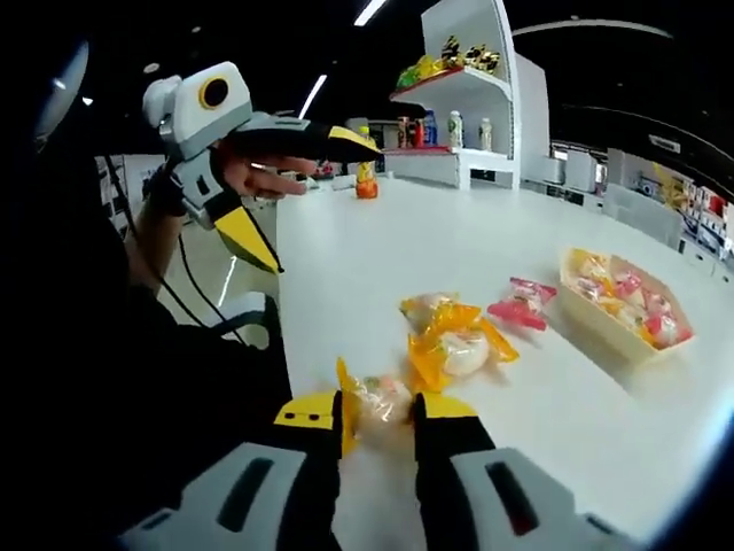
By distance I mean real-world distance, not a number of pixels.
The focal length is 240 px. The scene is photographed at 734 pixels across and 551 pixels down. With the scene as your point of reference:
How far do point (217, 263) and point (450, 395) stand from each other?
276.1cm

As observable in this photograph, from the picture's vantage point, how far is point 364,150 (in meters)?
0.18

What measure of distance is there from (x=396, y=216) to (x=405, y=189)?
0.40 m

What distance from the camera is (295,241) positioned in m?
0.38

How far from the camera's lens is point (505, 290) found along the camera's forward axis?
22.2cm

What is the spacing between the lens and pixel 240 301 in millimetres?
349

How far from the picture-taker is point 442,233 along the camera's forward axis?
383 mm

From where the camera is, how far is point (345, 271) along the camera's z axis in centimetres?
27.6

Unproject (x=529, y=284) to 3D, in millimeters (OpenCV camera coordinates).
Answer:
(140, 7, 191)

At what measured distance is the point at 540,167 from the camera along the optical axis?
200.2cm

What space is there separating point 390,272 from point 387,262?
27 millimetres

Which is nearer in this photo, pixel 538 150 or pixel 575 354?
pixel 575 354

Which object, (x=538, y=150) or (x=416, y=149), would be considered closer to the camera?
(x=416, y=149)

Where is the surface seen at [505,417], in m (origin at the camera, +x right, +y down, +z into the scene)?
(0.073, 0.080, 0.107)

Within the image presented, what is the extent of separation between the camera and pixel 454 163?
829 mm

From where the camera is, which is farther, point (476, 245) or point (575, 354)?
point (476, 245)

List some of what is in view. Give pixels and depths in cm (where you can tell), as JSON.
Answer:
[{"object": "bowl", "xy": [625, 302]}, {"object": "orange-wrapped marshmallow", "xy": [376, 400], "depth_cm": 10.5}, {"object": "tabletop", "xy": [379, 247], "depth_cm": 33.6}]

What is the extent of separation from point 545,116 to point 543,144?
460mm
